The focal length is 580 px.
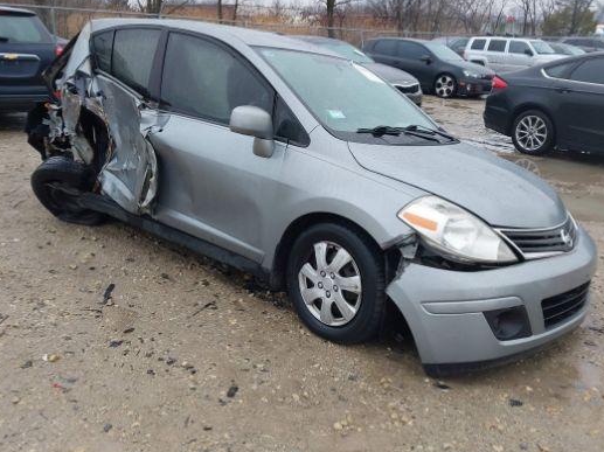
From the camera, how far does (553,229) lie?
305 centimetres

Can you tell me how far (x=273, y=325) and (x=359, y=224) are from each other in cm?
88

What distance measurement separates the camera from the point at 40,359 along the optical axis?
298 cm

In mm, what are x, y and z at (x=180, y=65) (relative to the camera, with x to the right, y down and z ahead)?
(-816, -1076, 3896)

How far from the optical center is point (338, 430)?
8.49 feet

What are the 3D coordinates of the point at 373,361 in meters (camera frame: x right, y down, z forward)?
(0.38, 0.72, 3.07)

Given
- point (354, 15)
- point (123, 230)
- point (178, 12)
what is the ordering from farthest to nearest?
1. point (354, 15)
2. point (178, 12)
3. point (123, 230)

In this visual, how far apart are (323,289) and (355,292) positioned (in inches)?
8.3

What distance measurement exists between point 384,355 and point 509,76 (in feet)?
22.6

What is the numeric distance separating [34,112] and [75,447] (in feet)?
12.3

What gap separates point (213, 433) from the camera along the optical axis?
252 cm

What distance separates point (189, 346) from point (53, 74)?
298 cm

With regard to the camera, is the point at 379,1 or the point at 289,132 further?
the point at 379,1

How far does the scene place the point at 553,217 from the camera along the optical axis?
124 inches

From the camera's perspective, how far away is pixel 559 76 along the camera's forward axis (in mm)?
8113

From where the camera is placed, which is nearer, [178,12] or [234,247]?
[234,247]

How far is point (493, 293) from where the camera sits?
8.86ft

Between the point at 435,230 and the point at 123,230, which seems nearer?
the point at 435,230

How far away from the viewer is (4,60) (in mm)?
7394

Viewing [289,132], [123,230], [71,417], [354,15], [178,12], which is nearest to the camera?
[71,417]

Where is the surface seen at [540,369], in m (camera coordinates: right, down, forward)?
(1.28, 0.77, 3.12)

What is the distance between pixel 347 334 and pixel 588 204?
4393mm

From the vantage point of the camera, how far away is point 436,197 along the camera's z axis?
289cm
